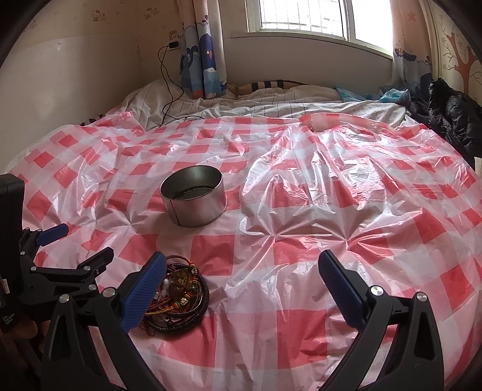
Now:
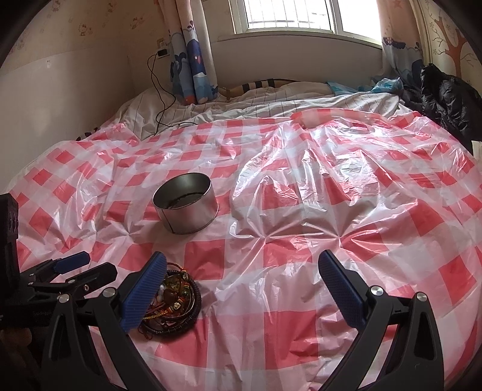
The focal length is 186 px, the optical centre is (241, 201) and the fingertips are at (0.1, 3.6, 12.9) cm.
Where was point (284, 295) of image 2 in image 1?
[296, 294]
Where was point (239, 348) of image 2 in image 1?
[251, 347]
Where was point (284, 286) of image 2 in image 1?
[297, 285]
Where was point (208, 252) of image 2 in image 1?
[217, 247]
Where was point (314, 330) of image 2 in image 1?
[324, 329]
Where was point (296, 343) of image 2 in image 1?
[306, 342]
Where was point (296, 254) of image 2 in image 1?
[307, 253]
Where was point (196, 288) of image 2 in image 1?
[204, 283]
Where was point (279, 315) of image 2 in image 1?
[292, 313]
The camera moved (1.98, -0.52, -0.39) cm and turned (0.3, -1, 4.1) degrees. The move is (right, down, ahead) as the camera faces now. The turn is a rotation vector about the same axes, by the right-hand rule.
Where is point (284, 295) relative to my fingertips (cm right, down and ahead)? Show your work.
Match in image 1: (296, 294)
Lens distortion: too large to triangulate
Depth ≈ 15.6 cm
Right of the camera ≈ 4.0 cm
Down from the camera ≈ 8.8 cm
From the fingertips = (right, down, depth) - fingertips = (4.0, 8.8, 15.6) - (0.1, 3.6, 12.9) = (3.9, 5.2, 2.7) cm
Is that point where the fingertips would close? no
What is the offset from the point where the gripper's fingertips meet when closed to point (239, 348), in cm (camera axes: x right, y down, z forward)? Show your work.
Match in image 1: (251, 347)
Lens distortion: too large to triangulate
Depth ≈ 12.0 cm
Right of the camera ≈ -0.2 cm
Down from the camera ≈ 12.4 cm
From the fingertips = (right, down, depth) - fingertips = (-0.2, 12.4, 12.0) - (0.1, 3.6, 12.9) = (-0.3, 8.8, -0.9) cm
Is that point where the fingertips would close? no
